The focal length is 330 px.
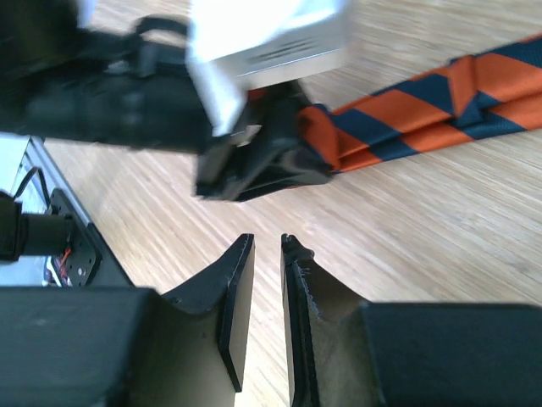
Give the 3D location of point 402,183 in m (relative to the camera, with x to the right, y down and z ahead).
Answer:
(0.089, -0.013, 0.226)

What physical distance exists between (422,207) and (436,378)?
0.672 feet

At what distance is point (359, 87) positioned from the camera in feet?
0.834

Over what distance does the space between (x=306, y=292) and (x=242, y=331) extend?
37 millimetres

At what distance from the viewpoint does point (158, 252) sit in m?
0.374

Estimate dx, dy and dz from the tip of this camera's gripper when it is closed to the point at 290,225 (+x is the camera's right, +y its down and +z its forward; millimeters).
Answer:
(18, 1, 125)

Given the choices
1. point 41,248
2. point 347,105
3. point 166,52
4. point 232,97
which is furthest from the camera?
point 41,248

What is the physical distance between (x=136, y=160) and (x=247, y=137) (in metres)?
0.328

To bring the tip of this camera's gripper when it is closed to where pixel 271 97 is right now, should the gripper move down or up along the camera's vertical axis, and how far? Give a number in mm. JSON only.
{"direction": "up", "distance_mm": 65}

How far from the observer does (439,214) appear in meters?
0.210

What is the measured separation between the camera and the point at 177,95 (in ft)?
0.503

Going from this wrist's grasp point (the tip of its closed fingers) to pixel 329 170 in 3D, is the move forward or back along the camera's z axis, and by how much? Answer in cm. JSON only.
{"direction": "forward", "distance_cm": 8.2}

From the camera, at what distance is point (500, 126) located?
0.622 ft

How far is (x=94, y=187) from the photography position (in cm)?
48.8

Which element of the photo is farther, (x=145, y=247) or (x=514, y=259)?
(x=145, y=247)

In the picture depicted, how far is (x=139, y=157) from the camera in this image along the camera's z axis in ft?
1.398

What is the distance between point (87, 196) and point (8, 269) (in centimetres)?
31.2

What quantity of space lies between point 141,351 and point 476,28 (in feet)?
0.856

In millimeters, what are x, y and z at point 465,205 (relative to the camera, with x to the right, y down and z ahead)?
(118, 1, 202)

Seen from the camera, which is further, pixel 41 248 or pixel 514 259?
pixel 41 248

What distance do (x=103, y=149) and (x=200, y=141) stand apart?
1.263ft

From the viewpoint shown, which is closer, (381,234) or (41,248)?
(381,234)

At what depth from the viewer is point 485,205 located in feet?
0.641

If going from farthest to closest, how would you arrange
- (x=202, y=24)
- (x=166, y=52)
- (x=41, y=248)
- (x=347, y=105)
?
(x=41, y=248)
(x=347, y=105)
(x=166, y=52)
(x=202, y=24)

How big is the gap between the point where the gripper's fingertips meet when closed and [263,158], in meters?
0.040

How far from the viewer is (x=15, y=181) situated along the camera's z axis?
68.6 cm

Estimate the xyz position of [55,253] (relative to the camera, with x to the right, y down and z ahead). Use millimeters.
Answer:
(-310, 71, 469)
